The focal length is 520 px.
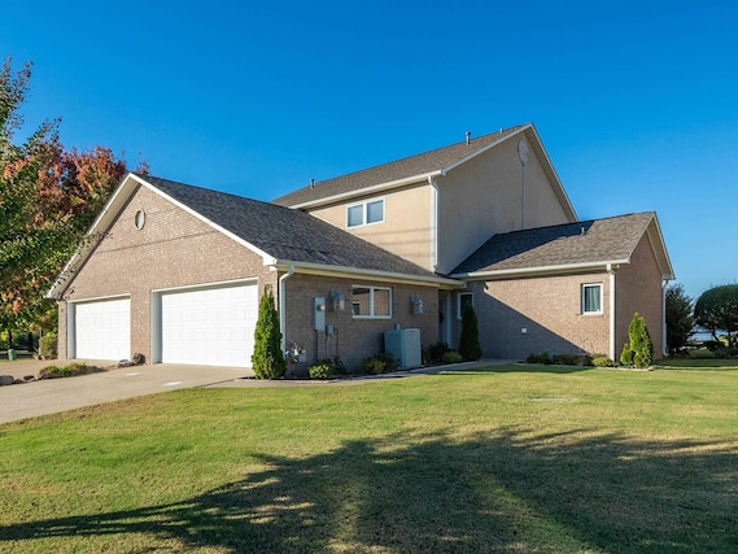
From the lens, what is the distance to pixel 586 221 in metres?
20.2

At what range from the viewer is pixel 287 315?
13350 mm

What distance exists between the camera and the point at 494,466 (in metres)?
5.35

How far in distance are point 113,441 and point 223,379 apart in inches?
221

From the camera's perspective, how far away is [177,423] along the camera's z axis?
302 inches

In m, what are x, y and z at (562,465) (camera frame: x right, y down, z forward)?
(2.00, 1.94, 5.36)

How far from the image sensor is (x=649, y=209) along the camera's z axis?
1881 cm

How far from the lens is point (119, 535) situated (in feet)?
13.1

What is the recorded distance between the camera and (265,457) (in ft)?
19.3

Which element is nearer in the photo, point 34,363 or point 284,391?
point 284,391

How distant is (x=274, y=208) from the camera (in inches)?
791

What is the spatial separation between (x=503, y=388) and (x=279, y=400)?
4.56m

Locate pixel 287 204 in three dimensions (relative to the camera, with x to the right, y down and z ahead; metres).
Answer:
(-3.81, -3.38, 23.91)

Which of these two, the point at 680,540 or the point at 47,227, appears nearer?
the point at 680,540

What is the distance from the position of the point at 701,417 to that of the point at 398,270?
10377 millimetres

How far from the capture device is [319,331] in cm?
1416

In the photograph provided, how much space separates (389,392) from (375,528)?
6.36m

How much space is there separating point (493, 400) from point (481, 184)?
44.0 ft

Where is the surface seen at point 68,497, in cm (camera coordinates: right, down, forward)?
(-283, 207, 480)

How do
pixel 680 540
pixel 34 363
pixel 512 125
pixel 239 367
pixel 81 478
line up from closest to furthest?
pixel 680 540
pixel 81 478
pixel 239 367
pixel 34 363
pixel 512 125

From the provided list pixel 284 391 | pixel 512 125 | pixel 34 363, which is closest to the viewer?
pixel 284 391

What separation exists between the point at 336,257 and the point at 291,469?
10.4 metres

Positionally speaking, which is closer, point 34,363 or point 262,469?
point 262,469
